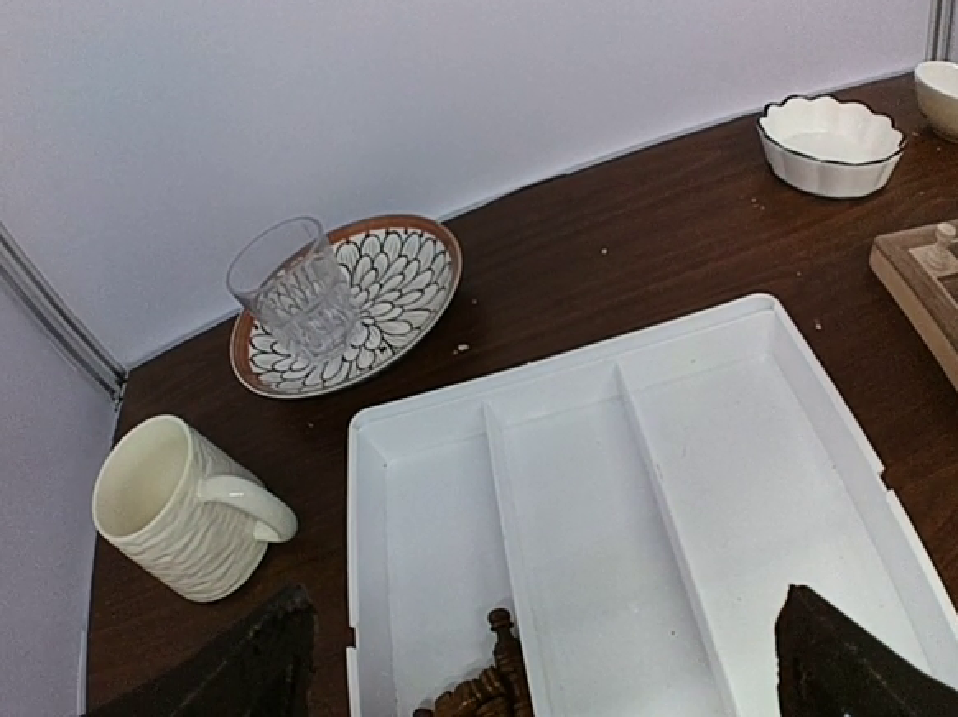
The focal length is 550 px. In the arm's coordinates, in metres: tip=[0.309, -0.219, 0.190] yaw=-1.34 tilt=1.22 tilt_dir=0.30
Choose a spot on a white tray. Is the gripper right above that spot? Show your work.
White tray: pixel (631, 490)
Going straight down, the gripper lands: below the picture
Error right in the picture ~ 0.013 m
Error up in the picture ~ 0.122 m
Picture right, in the arm's axes = (cos(yaw), sin(yaw)) = (cos(-1.34), sin(-1.34)) = (0.229, -0.973)
Picture up, in the arm's axes = (-sin(yaw), cos(yaw)) = (0.973, 0.229)
Move = error right * picture right + error up * picture up = 0.013 * (0.229, -0.973) + 0.122 * (0.973, 0.229) = (0.122, 0.015) m
New position = tip + move = (0.309, -0.219) + (0.122, 0.015) = (0.431, -0.204) m
Length of the move = sqrt(0.122**2 + 0.015**2) = 0.123 m
Lined up (within 0.02 m)? 0.123 >= 0.02, so no
